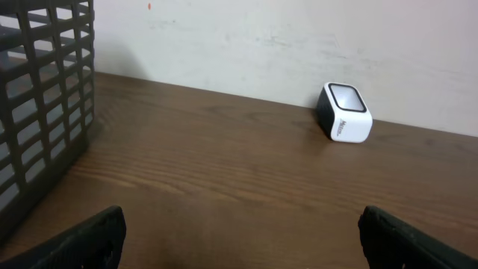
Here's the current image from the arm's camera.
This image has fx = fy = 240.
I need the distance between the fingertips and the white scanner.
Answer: 441 mm
